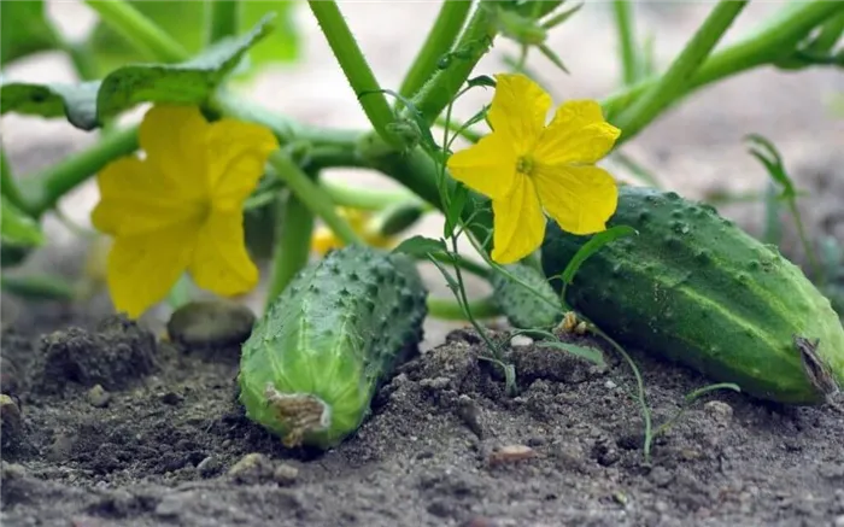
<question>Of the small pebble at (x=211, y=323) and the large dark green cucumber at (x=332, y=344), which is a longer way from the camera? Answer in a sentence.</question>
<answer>Of the small pebble at (x=211, y=323) and the large dark green cucumber at (x=332, y=344), the camera is farther from the small pebble.</answer>
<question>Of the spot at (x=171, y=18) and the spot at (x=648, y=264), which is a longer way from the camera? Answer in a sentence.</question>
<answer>Of the spot at (x=171, y=18) and the spot at (x=648, y=264), the camera is farther from the spot at (x=171, y=18).</answer>
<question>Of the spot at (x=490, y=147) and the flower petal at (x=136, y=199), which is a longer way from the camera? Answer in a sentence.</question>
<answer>Of the spot at (x=490, y=147) and the flower petal at (x=136, y=199), the camera is farther from the flower petal at (x=136, y=199).</answer>
